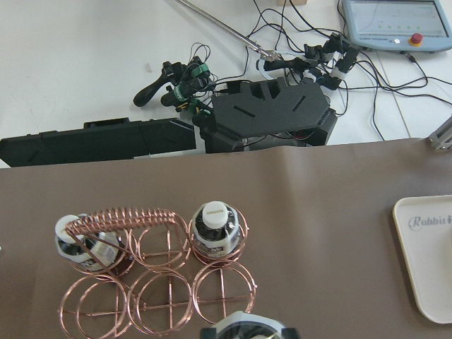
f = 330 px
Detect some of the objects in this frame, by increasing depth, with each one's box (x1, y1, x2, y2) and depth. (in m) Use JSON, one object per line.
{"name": "bottle with white cap", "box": [192, 201, 241, 258], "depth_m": 0.393}
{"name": "bottle with white cap", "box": [55, 215, 121, 272], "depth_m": 0.445}
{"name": "copper wire bottle rack", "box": [59, 208, 256, 339], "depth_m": 0.550}
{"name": "white rectangular tray", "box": [393, 196, 452, 323], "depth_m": 0.608}

